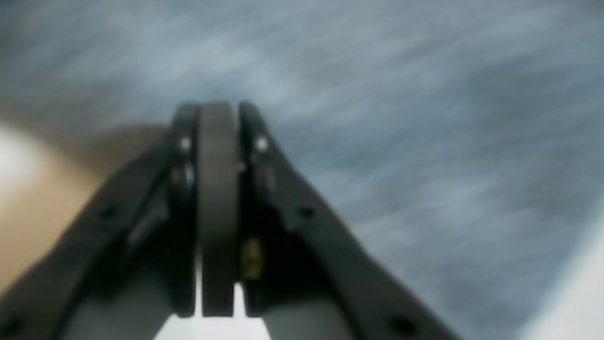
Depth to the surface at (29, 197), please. Around 13.8 cm
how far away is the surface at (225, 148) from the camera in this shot Around 10.3 cm
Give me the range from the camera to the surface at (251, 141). Around 10.5 cm
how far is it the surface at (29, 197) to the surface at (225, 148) Around 7.5 cm
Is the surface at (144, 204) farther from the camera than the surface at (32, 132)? No
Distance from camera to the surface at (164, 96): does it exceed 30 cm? No
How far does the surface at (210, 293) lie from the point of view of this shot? Around 9.9 cm
